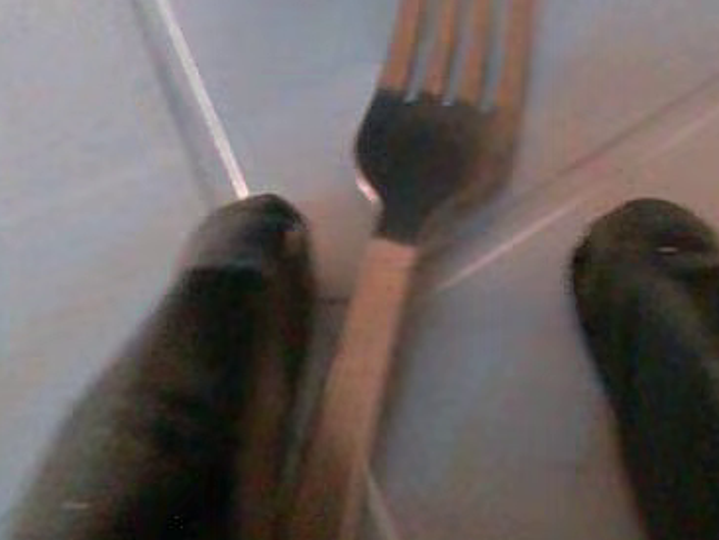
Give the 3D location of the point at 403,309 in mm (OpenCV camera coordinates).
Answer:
(6, 5, 104)

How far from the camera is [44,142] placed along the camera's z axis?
0.426ft

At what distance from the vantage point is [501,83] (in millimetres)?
122

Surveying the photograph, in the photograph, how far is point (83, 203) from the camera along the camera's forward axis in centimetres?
12.1

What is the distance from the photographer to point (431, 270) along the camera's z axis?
0.108 metres

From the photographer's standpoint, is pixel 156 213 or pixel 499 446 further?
pixel 156 213

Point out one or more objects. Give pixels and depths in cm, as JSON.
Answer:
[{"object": "fork", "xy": [427, 122], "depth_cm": 11.9}]

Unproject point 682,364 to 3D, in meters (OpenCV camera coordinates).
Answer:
(0.029, 0.008, 0.071)

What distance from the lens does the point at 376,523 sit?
9.1 centimetres

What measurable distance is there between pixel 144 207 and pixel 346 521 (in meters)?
0.055

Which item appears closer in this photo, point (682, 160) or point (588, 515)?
point (588, 515)

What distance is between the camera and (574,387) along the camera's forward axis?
0.096m

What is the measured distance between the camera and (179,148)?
12.4 centimetres

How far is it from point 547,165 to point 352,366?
0.041m

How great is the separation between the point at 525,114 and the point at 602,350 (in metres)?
0.041

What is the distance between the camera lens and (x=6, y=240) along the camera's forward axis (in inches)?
4.72

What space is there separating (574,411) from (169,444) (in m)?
0.050
